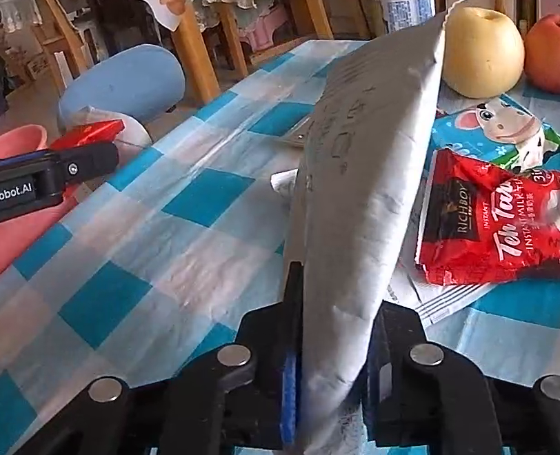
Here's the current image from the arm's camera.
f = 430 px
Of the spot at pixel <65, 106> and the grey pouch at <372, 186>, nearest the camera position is the grey pouch at <372, 186>.
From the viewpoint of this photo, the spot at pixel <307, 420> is 84 millimeters away.
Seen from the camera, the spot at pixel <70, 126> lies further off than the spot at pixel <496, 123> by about 272 millimeters.
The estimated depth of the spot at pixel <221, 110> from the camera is 421 millimeters.
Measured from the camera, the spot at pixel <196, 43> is 1370 millimeters away.
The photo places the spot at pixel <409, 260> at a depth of 204 millimeters.
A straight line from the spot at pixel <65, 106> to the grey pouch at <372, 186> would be 688 millimeters long.
